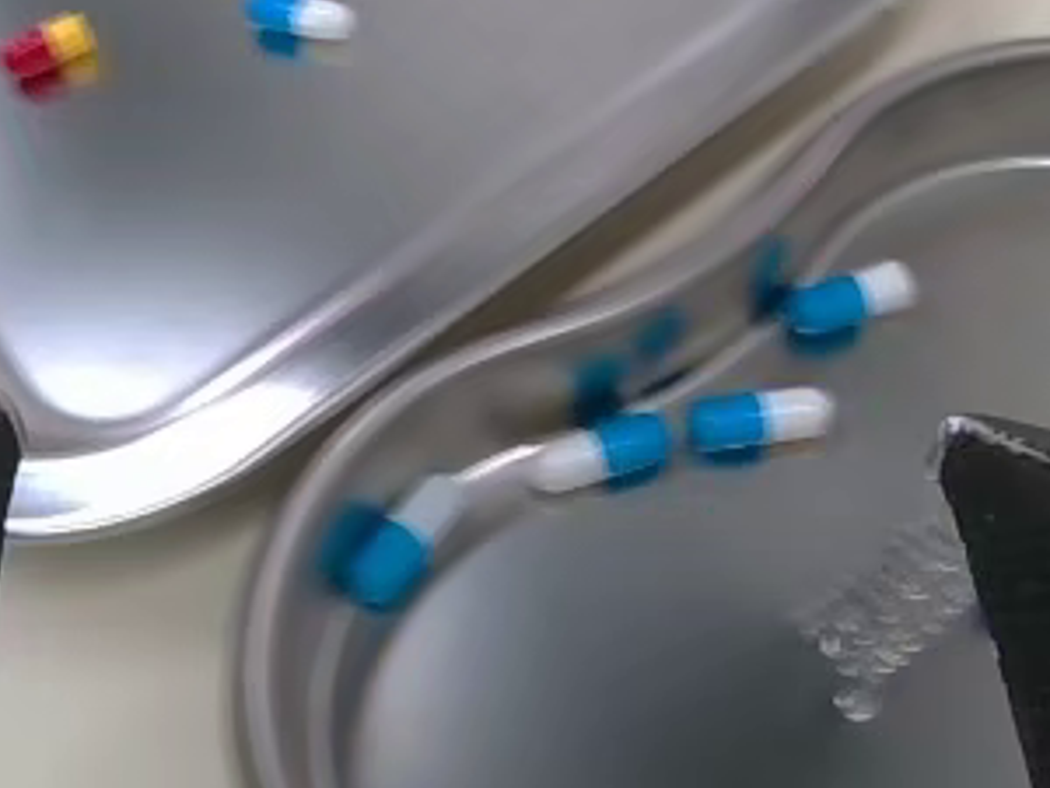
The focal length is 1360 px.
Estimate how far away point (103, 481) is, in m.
0.184
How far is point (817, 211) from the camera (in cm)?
20.3
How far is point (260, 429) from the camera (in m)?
0.185
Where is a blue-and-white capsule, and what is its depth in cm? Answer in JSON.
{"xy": [274, 12], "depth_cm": 25.2}
